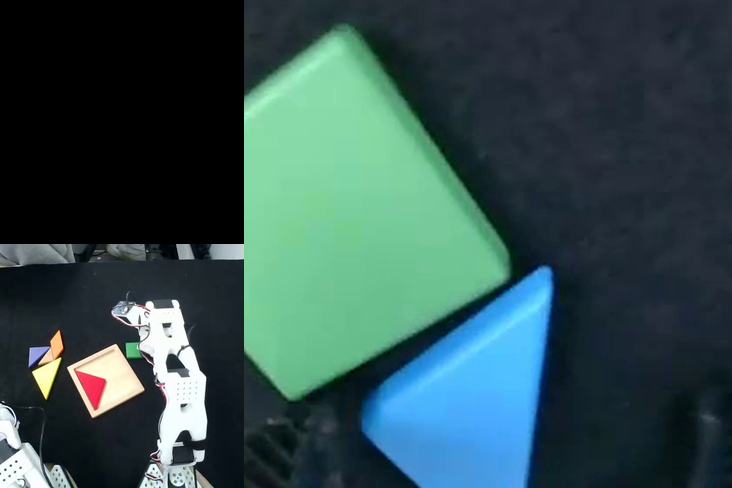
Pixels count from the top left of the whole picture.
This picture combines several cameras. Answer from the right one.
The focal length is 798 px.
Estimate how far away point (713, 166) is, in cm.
10.8
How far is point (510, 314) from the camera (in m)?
0.12
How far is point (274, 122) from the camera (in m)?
0.10
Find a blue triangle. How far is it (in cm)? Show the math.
Pixel: (470, 413)
Edge pixels: (371, 395), (537, 418)
Size in the image = sqrt((537 - 371)^2 + (418 - 395)^2) = 168 px
Physical size: about 2.6 cm
Depth = focal length * physical size / size in the image = 798 * 2.6 / 168 = 12.4 cm
